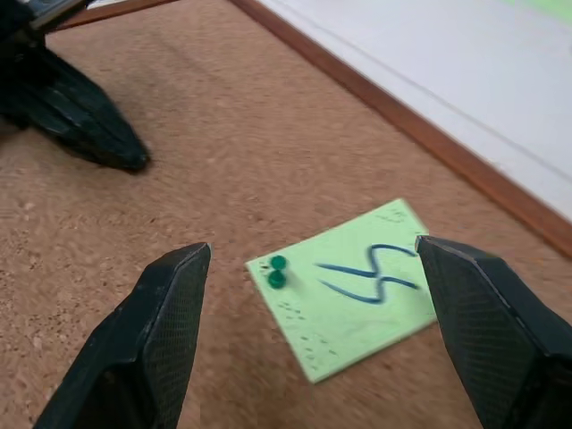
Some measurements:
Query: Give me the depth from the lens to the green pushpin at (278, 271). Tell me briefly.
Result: Roughly 13.7 cm from the viewpoint.
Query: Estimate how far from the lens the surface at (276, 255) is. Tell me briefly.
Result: Depth: 14.4 cm.
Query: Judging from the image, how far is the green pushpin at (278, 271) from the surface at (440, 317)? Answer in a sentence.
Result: I get 6.1 cm.
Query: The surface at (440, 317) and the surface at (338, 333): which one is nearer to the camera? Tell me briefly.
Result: The surface at (440, 317), by the look of it.
